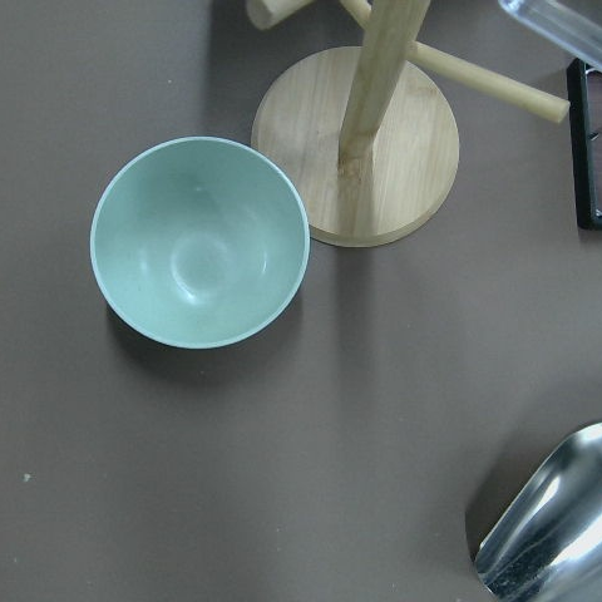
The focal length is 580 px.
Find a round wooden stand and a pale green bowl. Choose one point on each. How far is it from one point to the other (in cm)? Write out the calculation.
Round wooden stand: pixel (373, 203), depth ≈ 41.3 cm
Pale green bowl: pixel (200, 238), depth ≈ 40.9 cm
Offset in the image plane ≈ 12.5 cm
Depth offset = 41.3 − 40.9 = 0.4 cm
Distance = √(offset in the image plane² + depth offset²) = √(12.5² + 0.4²) = 12.5 cm
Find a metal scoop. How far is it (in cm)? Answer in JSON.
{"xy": [587, 532], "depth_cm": 36.9}
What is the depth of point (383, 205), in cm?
41.3
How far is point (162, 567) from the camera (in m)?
0.380
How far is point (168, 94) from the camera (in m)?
0.436
